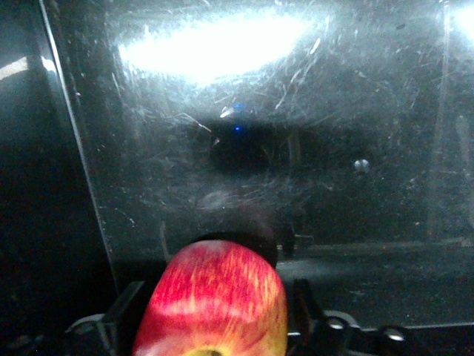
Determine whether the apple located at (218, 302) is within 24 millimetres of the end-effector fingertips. Nope
